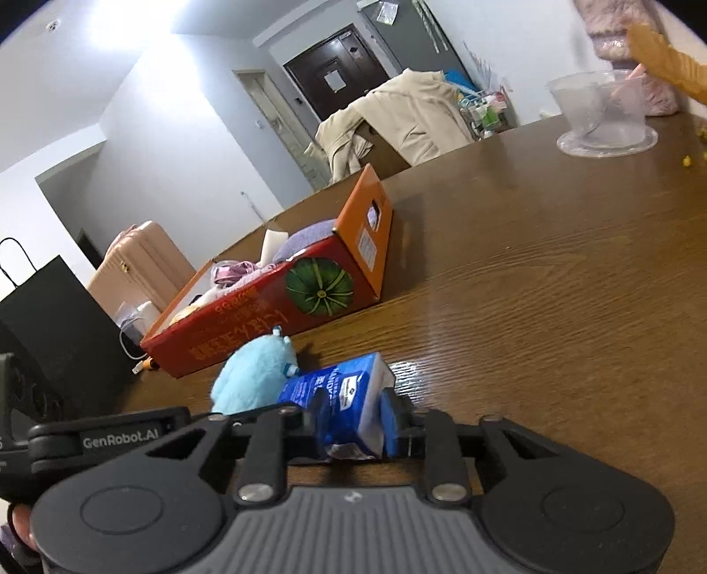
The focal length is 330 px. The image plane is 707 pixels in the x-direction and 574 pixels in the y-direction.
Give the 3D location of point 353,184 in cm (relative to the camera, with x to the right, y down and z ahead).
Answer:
(-0.4, -18.3, 42.3)

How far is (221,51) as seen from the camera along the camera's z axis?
246.0 centimetres

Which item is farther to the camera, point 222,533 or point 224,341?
point 224,341

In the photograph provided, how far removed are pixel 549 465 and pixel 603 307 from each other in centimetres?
13.4

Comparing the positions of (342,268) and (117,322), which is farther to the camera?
(117,322)

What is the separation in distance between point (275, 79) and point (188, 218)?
225.8 centimetres

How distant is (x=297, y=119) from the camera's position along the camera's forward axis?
11.713ft

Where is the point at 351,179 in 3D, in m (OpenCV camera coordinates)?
(-0.006, -0.189, 0.419)

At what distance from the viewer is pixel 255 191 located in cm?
270.9

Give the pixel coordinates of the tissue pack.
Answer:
[336,383]

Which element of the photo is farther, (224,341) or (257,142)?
(257,142)

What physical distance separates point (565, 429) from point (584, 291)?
91mm

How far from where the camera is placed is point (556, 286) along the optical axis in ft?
0.579

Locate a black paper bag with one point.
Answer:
(57, 326)

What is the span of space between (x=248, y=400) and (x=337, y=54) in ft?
15.813

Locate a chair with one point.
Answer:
(384, 152)

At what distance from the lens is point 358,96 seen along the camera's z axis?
3.771 meters

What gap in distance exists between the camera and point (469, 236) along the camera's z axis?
0.275 m

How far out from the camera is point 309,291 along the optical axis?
269 mm

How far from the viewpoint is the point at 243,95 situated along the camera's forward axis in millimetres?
2674

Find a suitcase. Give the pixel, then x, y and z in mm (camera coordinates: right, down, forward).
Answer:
(137, 260), at (-502, -134, 625)
